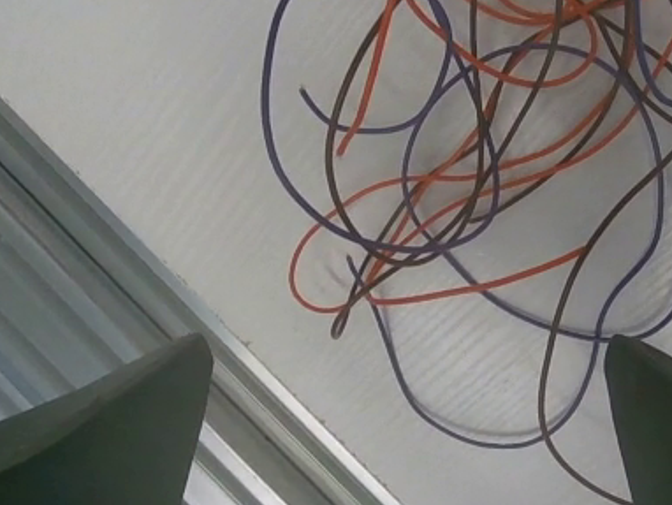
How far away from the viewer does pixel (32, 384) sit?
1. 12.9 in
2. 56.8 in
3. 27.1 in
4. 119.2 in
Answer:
1
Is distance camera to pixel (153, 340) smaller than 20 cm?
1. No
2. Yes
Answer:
1
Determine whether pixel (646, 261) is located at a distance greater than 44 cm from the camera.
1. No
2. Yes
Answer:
1
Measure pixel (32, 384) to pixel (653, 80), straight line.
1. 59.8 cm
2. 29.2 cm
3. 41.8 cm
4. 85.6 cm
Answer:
2
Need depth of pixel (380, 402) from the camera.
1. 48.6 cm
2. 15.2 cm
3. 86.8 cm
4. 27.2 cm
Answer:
4
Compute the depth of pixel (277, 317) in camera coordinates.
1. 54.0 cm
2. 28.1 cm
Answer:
2
